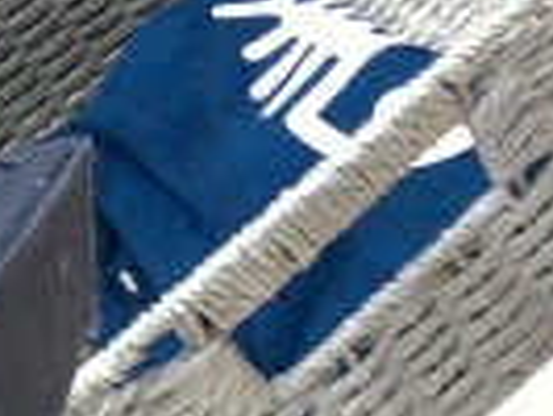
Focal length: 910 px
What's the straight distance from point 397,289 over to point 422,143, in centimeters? 4.3 centimeters
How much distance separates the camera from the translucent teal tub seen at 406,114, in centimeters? Translucent teal tub not visible
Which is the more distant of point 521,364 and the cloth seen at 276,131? The cloth seen at 276,131
